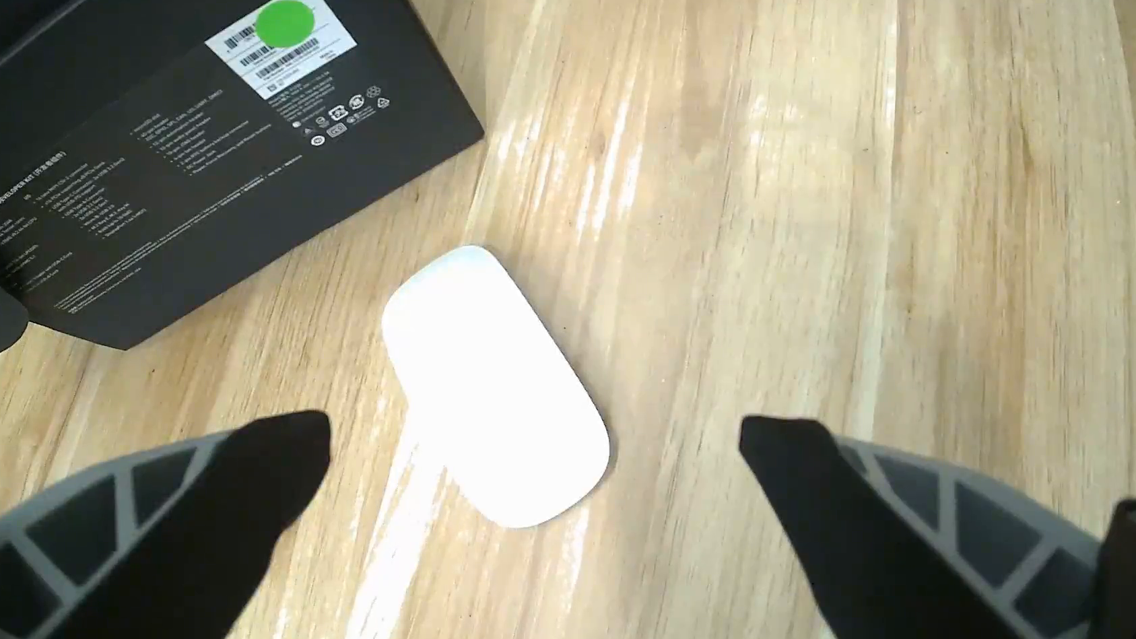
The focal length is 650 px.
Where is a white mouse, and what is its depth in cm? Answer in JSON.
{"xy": [500, 403], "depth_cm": 24.7}
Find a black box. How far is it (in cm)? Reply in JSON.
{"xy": [87, 46], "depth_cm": 17.4}
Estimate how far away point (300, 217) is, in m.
0.278
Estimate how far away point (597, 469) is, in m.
0.229
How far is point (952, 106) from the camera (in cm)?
25.0
